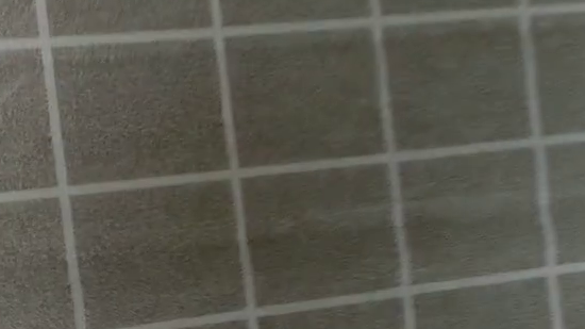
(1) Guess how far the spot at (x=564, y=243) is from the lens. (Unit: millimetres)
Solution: That's 304 millimetres.
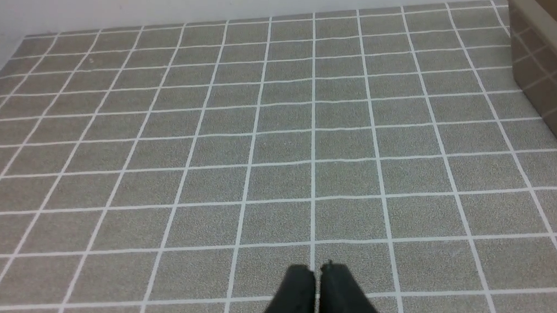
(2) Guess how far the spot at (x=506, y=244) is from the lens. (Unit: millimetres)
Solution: That's 288 millimetres.
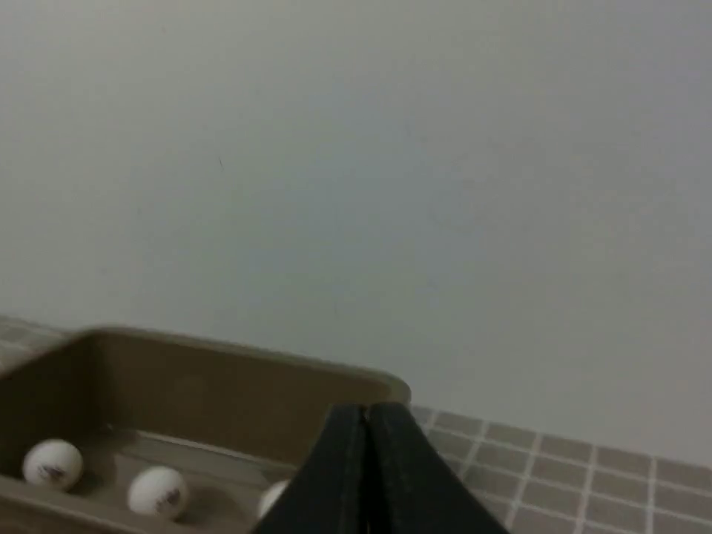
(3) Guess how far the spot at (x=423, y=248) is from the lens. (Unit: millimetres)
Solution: That's 607 millimetres.
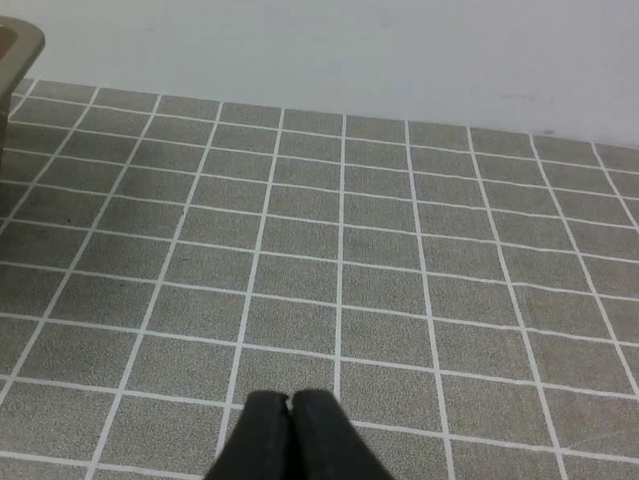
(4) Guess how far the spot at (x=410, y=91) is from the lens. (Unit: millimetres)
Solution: That's 584 millimetres.
